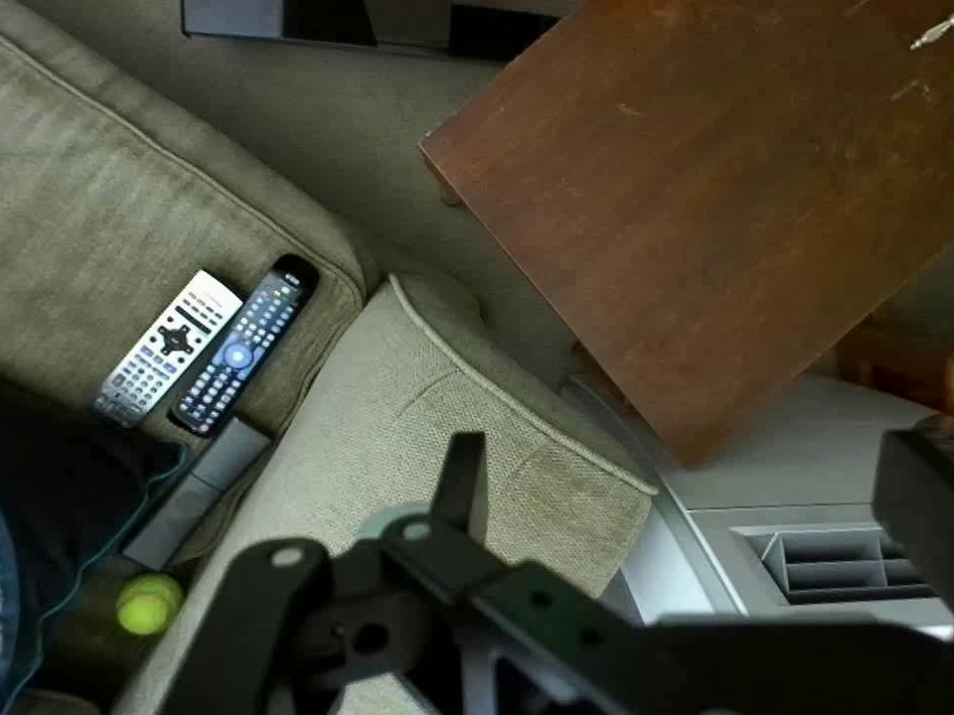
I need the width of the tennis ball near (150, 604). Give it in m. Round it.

I'd estimate 0.06 m.

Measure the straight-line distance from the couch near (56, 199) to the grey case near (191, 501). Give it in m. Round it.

My estimate is 0.33 m.

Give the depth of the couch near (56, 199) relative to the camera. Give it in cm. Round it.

That's 71 cm.

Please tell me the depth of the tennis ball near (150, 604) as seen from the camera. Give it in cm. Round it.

76 cm, roughly.

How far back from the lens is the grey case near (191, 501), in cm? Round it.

The grey case near (191, 501) sits about 78 cm away.

